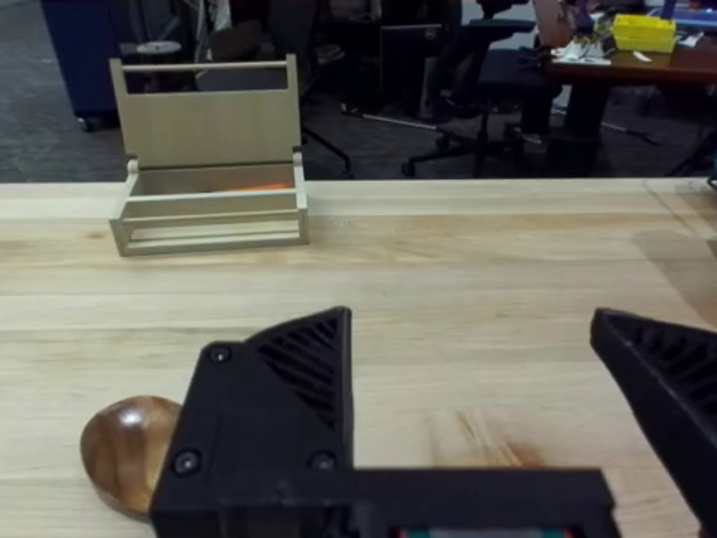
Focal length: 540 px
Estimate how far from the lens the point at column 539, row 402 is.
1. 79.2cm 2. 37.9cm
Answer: 2
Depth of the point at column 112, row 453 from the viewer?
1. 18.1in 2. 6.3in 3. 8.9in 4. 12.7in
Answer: 4
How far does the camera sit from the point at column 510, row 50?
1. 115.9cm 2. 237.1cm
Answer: 2
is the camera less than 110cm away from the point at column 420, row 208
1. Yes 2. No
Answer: 1
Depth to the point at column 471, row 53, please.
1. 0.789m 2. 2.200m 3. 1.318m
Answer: 2
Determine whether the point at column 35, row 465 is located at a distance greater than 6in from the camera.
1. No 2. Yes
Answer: 2
